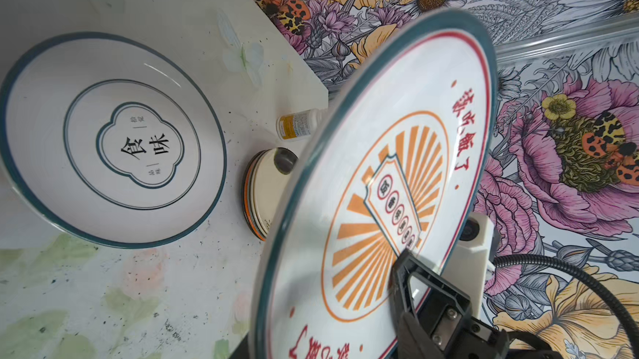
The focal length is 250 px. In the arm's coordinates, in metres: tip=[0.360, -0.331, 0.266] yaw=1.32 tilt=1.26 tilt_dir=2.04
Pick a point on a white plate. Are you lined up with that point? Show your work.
White plate: pixel (108, 141)
Where the gripper would land if lowered straight down: (27, 291)
Error right in the picture ≈ 0.019 m
Error up in the picture ≈ 0.118 m
Picture right, in the arm's axes = (cos(yaw), sin(yaw)) = (cos(1.32), sin(1.32)) = (0.248, 0.969)
Picture up, in the arm's axes = (-sin(yaw), cos(yaw)) = (-0.969, 0.248)
Move = error right × picture right + error up × picture up = 0.019 × (0.248, 0.969) + 0.118 × (-0.969, 0.248) = (-0.110, 0.048) m
Target = tip + move = (0.360, -0.331) + (-0.110, 0.048) = (0.250, -0.283) m
Distance to move = √((-0.110)² + 0.048²) = 0.120 m
Lined up (within 0.02 m)? 0.120 ≥ 0.02, so no
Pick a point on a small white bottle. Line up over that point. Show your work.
Small white bottle: pixel (298, 125)
Where the gripper would land if lowered straight down: (27, 291)
Error right in the picture ≈ 0.276 m
Error up in the picture ≈ 0.242 m
Picture right, in the arm's axes = (cos(yaw), sin(yaw)) = (cos(1.32), sin(1.32)) = (0.248, 0.969)
Picture up, in the arm's axes = (-sin(yaw), cos(yaw)) = (-0.969, 0.248)
Move = error right × picture right + error up × picture up = 0.276 × (0.248, 0.969) + 0.242 × (-0.969, 0.248) = (-0.166, 0.327) m
Target = tip + move = (0.360, -0.331) + (-0.166, 0.327) = (0.194, -0.004) m
Distance to move = √((-0.166)² + 0.327²) = 0.367 m
Lined up already (within 0.02 m)? 0.367 ≥ 0.02, so no
